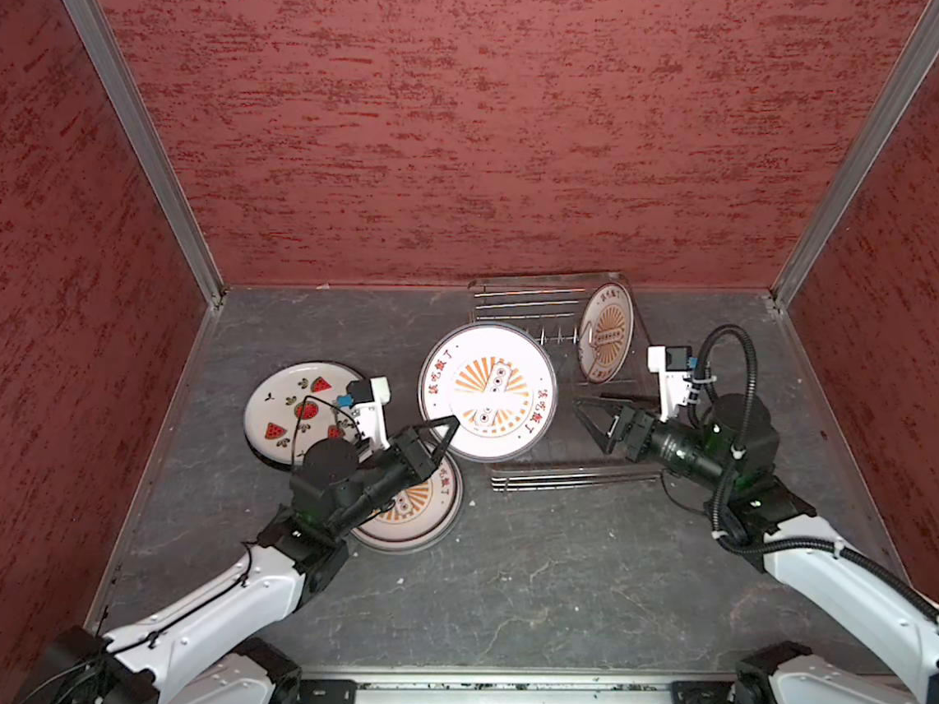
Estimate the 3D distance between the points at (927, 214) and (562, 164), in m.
0.560
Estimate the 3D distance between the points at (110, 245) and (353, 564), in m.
0.621
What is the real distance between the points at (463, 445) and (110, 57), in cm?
78.2
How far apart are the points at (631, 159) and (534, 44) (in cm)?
27.1
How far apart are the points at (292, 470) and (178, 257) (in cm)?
51.2
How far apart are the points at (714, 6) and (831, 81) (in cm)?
25.3
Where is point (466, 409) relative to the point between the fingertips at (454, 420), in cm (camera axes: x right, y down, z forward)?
1.6, -1.4, 0.1
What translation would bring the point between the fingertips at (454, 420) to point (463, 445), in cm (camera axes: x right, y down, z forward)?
1.2, 3.1, -1.1
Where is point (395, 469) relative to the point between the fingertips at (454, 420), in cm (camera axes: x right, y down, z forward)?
-6.7, 4.8, -7.9
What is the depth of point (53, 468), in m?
0.799
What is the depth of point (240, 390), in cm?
108.0
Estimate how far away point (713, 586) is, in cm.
86.7
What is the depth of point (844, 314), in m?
1.095
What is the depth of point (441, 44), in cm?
88.3
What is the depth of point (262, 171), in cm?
106.2
